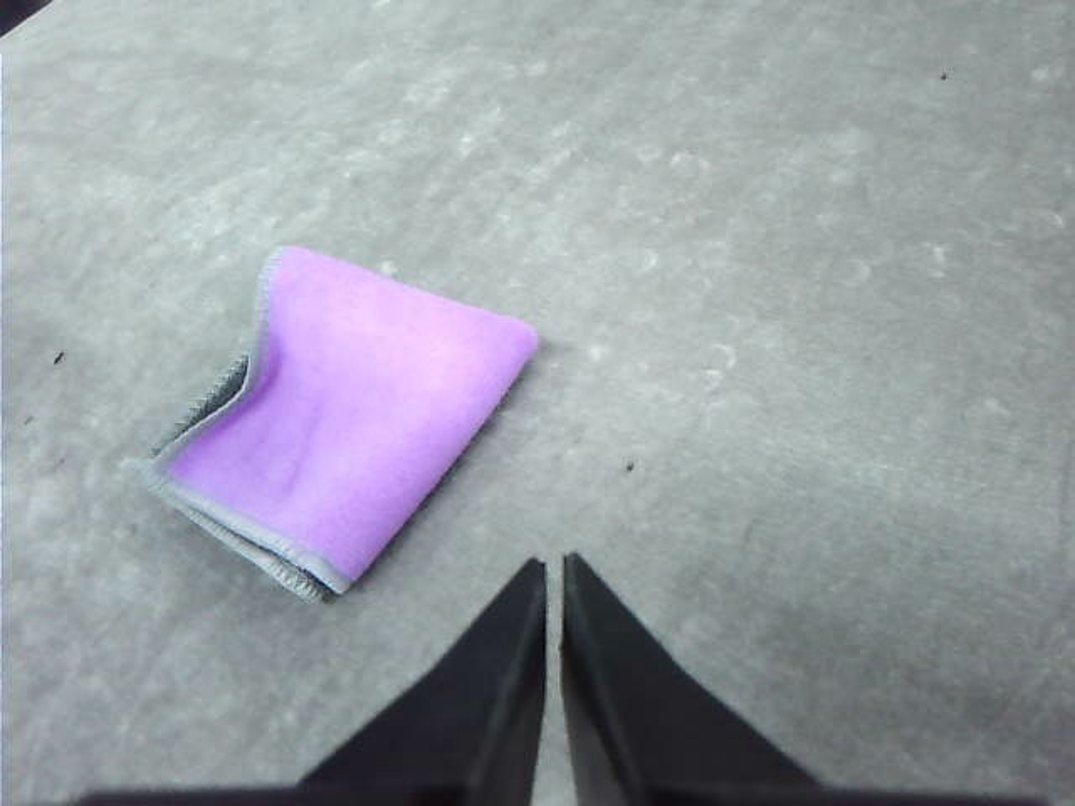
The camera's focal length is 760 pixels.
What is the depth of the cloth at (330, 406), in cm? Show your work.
True size: about 12.5 cm
Edge pixels: (232, 548), (414, 288)
Apparent size = sqrt((414 - 232)^2 + (548 - 288)^2) = 317 px
Distance = focal length * true size / apparent size = 760 * 12.5 / 317 = 30.0 cm
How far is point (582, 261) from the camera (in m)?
0.338
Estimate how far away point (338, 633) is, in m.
0.261
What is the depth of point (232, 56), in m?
0.557
